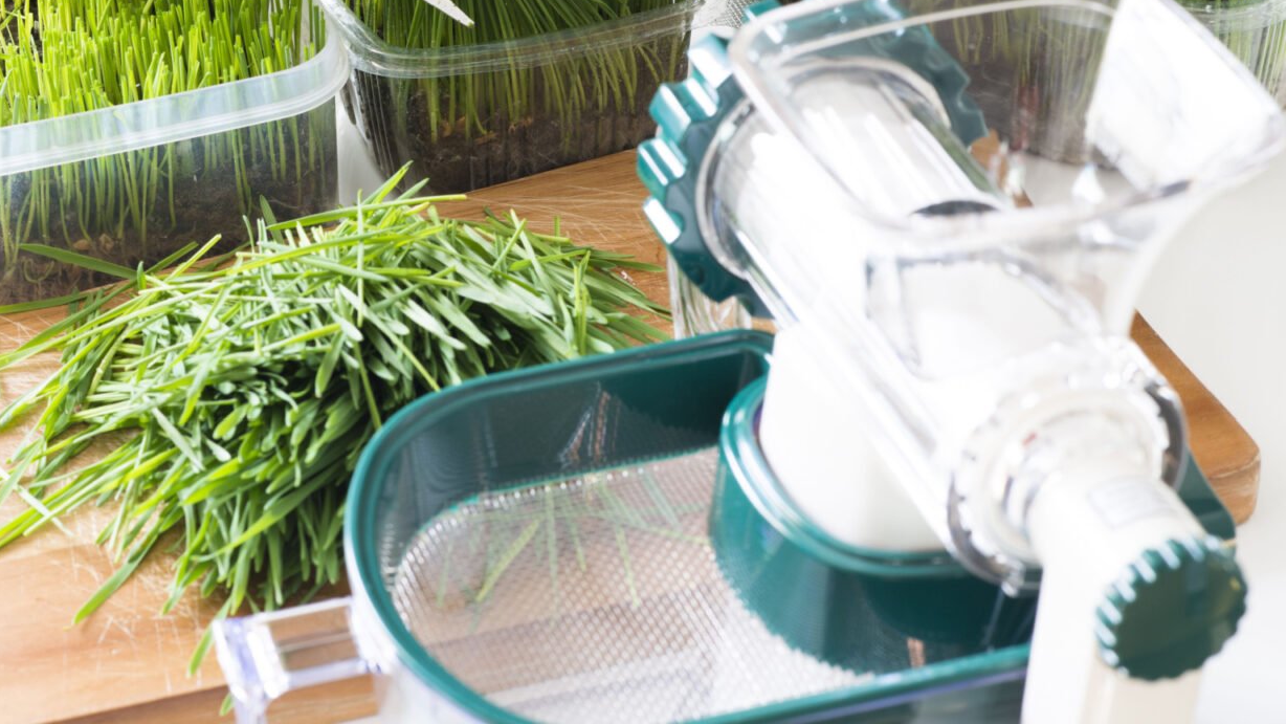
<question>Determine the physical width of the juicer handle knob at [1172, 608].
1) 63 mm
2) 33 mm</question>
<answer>2</answer>
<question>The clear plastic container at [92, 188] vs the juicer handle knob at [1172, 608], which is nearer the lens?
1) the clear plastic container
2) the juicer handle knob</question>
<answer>2</answer>
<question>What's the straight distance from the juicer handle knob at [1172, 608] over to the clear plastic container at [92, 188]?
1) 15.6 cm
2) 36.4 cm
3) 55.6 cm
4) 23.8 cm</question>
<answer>2</answer>
